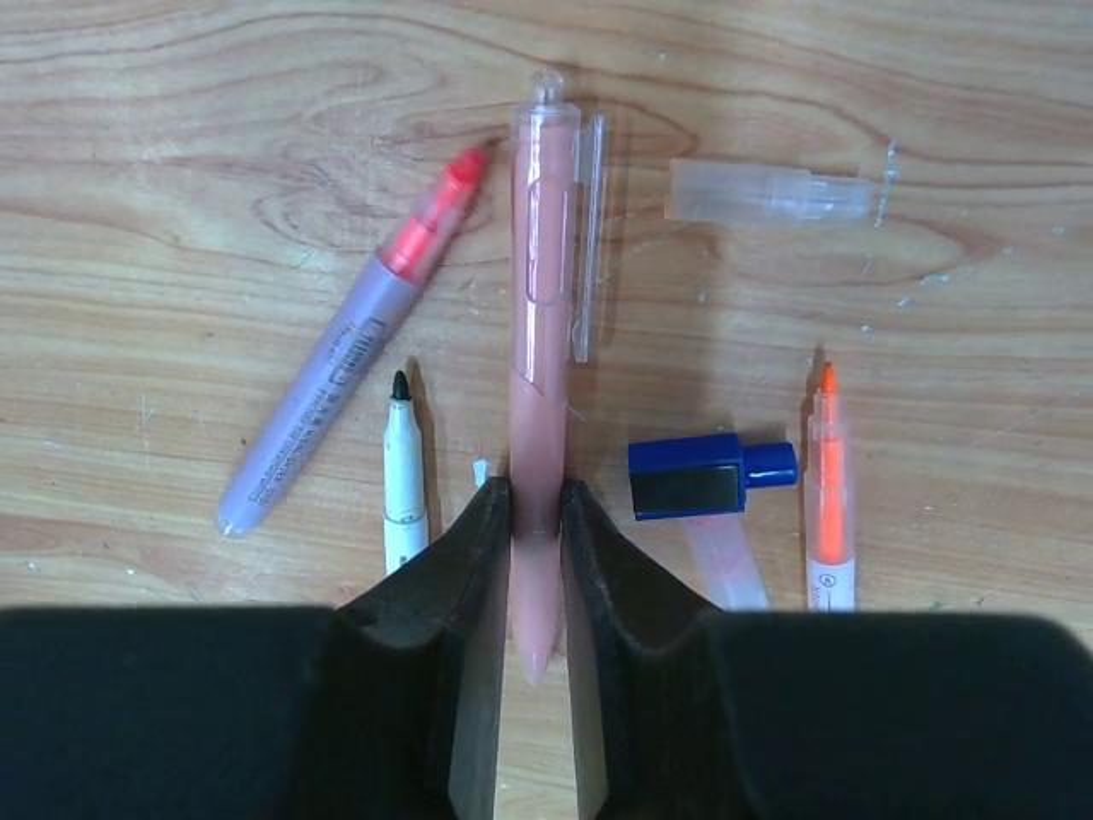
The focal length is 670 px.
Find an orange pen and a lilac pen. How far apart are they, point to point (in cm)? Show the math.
Orange pen: at (829, 479), depth ≈ 13.3 cm
Lilac pen: at (385, 291), depth ≈ 12.4 cm
Difference in the image plane ≈ 9.4 cm
Depth difference = 13.3 - 12.4 = 0.9 cm
Straight-line distance = sqrt(difference in the image plane^2 + depth difference^2) = sqrt(9.4^2 + 0.9^2) = 9.4 cm
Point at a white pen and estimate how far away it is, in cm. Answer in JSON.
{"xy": [403, 468], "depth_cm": 14.3}
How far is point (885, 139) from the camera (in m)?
0.110
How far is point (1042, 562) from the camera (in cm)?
14.6
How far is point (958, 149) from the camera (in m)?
0.109
